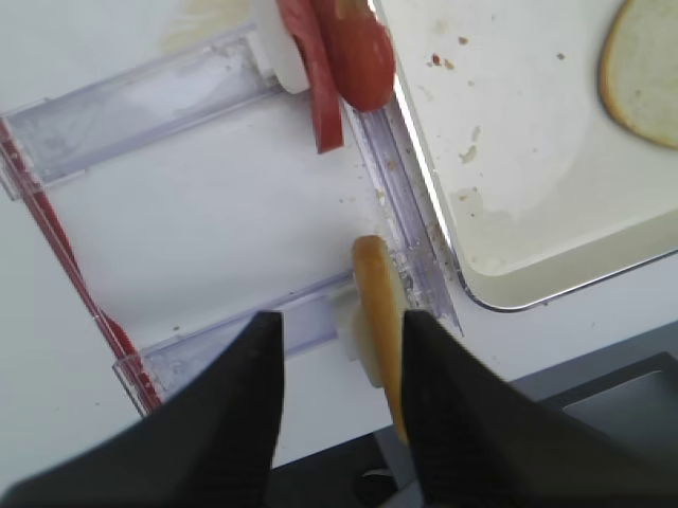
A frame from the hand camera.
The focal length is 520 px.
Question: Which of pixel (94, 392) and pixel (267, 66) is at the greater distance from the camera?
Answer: pixel (94, 392)

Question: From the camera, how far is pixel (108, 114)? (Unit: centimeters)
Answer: 24.9 centimeters

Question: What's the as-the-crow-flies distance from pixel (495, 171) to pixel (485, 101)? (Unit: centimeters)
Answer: 3.7 centimeters

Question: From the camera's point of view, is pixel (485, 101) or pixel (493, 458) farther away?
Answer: pixel (485, 101)

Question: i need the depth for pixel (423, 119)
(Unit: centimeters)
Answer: 26.1 centimeters

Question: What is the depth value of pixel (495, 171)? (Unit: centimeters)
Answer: 27.3 centimeters

